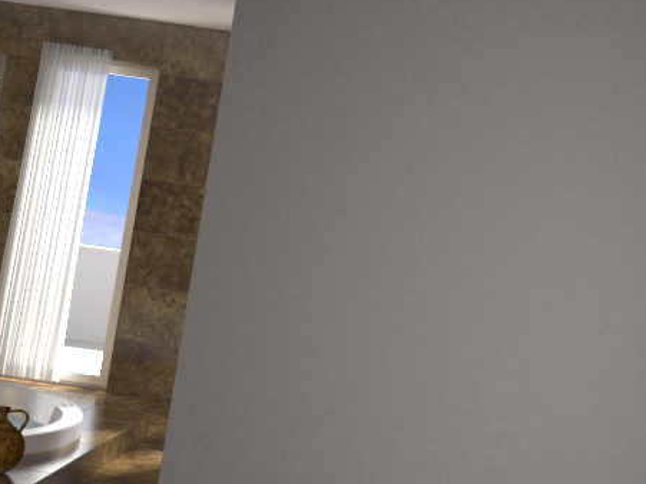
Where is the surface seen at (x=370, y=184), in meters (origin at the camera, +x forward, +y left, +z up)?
(4.58, -0.17, 0.21)

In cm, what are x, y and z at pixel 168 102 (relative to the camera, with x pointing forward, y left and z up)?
(857, 105, 96)

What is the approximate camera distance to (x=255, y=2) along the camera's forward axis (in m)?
4.62

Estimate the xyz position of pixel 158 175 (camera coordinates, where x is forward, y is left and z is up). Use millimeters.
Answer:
(8581, 1104, 463)

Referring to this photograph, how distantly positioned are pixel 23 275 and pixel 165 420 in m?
1.53

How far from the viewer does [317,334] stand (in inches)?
181

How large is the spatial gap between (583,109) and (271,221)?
1219 millimetres

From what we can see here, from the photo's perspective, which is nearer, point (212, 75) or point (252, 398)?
point (252, 398)

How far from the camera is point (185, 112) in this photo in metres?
8.55

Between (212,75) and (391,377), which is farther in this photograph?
(212,75)

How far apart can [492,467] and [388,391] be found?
455 millimetres

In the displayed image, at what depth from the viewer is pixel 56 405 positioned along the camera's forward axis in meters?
7.01

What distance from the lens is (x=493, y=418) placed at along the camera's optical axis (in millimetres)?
4536

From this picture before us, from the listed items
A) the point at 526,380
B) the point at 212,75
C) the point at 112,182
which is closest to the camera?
the point at 526,380

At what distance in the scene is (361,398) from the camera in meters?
4.59

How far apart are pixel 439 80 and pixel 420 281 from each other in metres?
0.74

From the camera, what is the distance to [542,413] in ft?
14.8

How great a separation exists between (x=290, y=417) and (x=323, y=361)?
0.23 metres

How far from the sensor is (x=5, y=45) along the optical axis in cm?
869

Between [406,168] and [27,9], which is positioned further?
[27,9]

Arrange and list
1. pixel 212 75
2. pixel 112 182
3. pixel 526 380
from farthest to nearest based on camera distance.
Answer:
pixel 112 182, pixel 212 75, pixel 526 380

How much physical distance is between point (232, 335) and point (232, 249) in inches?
12.1

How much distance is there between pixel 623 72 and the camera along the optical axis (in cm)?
446
